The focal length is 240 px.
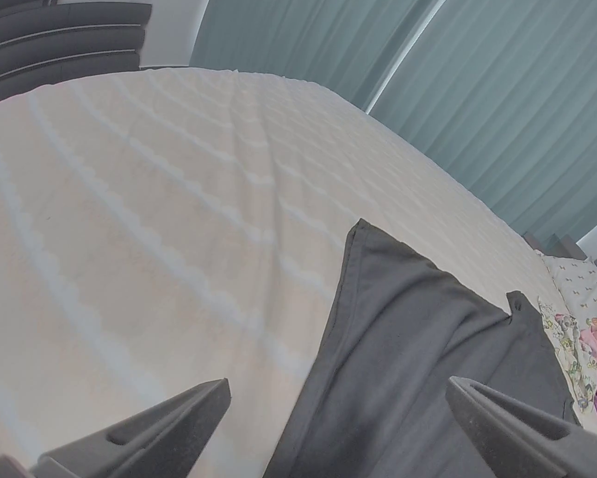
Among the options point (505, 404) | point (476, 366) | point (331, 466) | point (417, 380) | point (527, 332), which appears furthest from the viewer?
point (527, 332)

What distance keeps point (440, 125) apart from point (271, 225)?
1518mm

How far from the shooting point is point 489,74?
0.976 meters

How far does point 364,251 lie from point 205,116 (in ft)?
1.120

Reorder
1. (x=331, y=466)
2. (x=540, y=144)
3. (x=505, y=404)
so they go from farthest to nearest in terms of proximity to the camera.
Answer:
1. (x=540, y=144)
2. (x=331, y=466)
3. (x=505, y=404)

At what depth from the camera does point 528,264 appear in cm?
73.4

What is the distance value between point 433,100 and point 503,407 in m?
1.647

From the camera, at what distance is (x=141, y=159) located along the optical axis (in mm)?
249

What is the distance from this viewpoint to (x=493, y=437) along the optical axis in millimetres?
42

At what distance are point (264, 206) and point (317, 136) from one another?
331 millimetres

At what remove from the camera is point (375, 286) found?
0.782 feet

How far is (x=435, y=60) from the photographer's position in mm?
1093

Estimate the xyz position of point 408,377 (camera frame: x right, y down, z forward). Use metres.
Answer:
(0.092, 0.118, 0.170)

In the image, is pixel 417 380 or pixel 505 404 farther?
pixel 417 380

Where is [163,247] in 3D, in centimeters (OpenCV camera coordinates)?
(-11.1, 0.5, 18.6)

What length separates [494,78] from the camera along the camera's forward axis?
971mm

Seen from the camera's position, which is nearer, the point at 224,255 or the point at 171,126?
the point at 224,255

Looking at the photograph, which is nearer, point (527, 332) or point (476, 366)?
point (476, 366)

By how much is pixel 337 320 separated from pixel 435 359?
0.117 metres

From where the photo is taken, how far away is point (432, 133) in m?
1.310

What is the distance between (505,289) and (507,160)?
1273 millimetres

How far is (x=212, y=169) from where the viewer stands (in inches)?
11.17

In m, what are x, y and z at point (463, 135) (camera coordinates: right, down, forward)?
(0.989, -0.677, 1.223)
